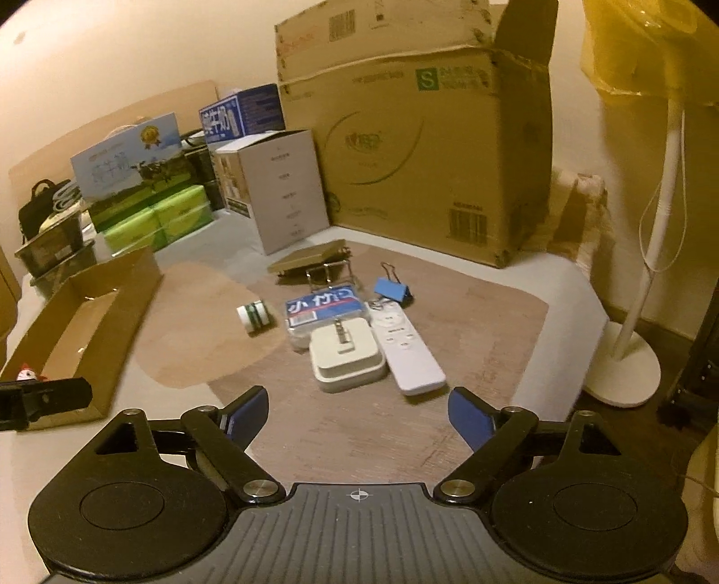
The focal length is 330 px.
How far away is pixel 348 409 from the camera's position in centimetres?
27.9

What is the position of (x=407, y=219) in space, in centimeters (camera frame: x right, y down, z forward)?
(7.1, -13.2, 47.2)

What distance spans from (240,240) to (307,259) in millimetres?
266

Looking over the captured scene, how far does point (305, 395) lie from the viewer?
29.7 cm

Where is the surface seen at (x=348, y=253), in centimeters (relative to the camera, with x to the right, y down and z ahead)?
(-1.4, -8.4, 48.8)

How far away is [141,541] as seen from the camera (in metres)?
0.036

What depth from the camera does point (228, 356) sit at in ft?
1.150

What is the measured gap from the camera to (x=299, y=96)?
1.557 ft

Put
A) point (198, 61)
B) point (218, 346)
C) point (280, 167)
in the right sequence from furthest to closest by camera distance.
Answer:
point (198, 61) > point (280, 167) > point (218, 346)

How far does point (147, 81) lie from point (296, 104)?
5.366ft

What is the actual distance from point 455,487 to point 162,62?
2227 millimetres

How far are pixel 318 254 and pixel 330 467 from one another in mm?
264

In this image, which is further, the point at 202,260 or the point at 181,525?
the point at 202,260

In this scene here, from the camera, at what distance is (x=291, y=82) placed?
46.9 cm

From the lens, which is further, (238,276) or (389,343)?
(238,276)

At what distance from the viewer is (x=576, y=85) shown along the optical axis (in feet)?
1.941

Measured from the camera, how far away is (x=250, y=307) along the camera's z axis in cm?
36.6

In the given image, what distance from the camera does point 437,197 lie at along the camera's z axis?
0.415 metres

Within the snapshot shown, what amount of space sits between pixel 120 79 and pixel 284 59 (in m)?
1.600

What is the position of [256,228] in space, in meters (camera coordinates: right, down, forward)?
(-0.162, -0.131, 0.508)

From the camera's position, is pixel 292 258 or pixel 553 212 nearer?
pixel 292 258

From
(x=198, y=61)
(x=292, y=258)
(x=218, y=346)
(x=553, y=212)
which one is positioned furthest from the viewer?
(x=198, y=61)

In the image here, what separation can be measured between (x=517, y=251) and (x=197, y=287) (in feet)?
1.594
